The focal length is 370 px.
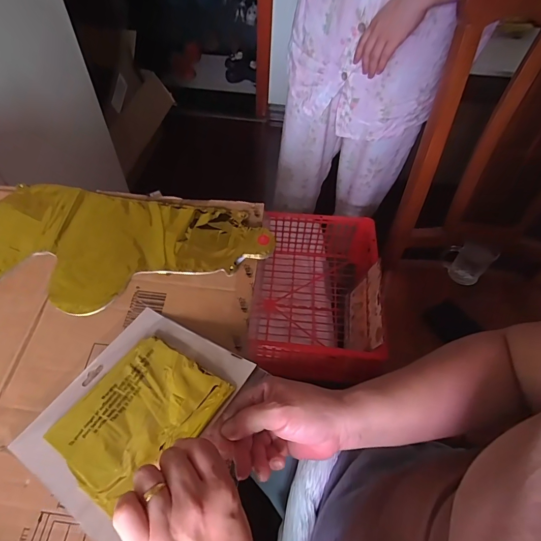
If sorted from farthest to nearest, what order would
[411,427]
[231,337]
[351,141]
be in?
[351,141]
[231,337]
[411,427]

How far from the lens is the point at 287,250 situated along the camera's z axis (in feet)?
3.34

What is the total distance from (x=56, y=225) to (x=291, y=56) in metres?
0.75

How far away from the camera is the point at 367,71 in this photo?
0.80m

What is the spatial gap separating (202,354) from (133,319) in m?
0.11

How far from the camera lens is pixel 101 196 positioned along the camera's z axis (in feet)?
1.76

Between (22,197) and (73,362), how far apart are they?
11.92 inches

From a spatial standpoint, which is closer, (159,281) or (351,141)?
(159,281)

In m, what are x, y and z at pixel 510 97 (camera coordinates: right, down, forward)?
(0.441, -0.316, 0.740)

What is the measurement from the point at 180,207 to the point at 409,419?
0.40 metres

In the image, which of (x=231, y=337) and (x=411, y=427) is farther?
(x=231, y=337)

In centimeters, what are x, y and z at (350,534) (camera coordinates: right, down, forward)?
(8.4, 27.8, 37.5)

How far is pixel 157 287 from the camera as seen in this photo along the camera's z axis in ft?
1.48

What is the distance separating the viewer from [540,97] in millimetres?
749

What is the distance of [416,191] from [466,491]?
2.536 feet

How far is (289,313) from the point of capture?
2.999 ft

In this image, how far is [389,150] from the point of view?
0.99 metres

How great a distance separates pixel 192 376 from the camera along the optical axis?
35.4 cm

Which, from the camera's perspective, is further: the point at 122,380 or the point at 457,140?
the point at 457,140

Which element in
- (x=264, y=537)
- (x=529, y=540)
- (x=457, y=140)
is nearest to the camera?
(x=529, y=540)

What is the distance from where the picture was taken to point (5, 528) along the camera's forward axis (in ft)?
0.94

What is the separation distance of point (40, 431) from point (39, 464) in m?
0.03

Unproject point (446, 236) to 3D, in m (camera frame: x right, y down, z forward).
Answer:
(0.412, -0.077, 0.912)
